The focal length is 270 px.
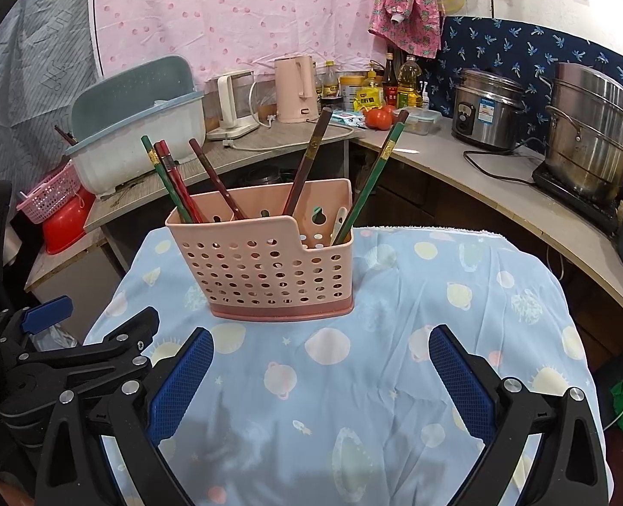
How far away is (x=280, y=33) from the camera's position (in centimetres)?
74.5

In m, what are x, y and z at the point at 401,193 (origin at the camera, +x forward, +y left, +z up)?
(0.852, -0.302, 0.202)

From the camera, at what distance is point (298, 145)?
0.621m

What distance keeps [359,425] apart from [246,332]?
0.167m

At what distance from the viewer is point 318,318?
0.311 meters

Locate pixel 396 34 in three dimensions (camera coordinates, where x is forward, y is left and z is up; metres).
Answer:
(0.823, -0.353, 0.949)

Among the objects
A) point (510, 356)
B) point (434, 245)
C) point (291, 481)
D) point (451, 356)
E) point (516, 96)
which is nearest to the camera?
point (451, 356)

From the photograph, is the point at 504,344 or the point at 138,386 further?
the point at 504,344

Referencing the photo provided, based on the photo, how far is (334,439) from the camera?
203 millimetres

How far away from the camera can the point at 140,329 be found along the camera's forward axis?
122 millimetres

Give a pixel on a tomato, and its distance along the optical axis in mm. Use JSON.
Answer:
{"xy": [380, 118], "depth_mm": 796}

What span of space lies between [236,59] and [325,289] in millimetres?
900

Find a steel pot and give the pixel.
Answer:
(591, 131)

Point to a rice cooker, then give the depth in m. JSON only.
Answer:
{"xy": [488, 109], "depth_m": 0.594}

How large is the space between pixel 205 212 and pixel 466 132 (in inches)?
32.13

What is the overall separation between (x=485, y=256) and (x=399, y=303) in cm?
16.0

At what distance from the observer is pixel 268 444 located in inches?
7.99

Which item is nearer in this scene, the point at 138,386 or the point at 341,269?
the point at 138,386

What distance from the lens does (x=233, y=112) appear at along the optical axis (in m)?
0.717

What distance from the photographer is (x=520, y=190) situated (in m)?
0.482
